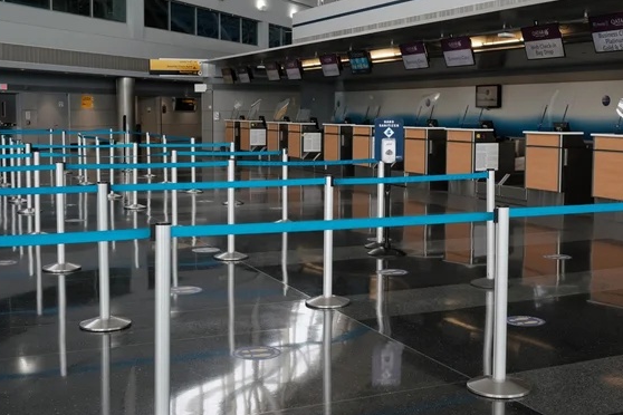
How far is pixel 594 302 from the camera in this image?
20.6 feet

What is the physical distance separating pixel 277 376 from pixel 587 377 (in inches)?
75.0

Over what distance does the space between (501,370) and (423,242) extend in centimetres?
520

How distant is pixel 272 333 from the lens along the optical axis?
17.9 feet

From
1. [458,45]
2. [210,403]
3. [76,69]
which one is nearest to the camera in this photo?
[210,403]

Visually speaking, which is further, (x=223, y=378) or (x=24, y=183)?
(x=24, y=183)

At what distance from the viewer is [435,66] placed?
18.5m

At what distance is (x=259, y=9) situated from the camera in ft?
103

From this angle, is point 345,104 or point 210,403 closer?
point 210,403

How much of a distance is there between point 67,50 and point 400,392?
71.0ft

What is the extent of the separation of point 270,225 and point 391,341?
1.37 meters

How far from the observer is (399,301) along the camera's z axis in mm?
6401

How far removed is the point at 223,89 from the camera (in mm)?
27009

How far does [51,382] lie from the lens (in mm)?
4469

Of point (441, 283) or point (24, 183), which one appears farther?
point (24, 183)

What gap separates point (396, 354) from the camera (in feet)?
16.2

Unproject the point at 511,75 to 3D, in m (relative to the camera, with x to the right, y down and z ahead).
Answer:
(4.56, -3.01, 16.45)

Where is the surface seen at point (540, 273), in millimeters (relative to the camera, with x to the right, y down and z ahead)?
(2363, 685, 7479)

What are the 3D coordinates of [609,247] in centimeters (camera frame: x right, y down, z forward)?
(373, 50, 906)

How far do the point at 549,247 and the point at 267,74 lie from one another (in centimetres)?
1583

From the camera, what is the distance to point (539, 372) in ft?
15.0

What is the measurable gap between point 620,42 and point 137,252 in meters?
7.88

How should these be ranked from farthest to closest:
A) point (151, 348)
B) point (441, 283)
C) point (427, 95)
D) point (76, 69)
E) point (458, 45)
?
1. point (76, 69)
2. point (427, 95)
3. point (458, 45)
4. point (441, 283)
5. point (151, 348)
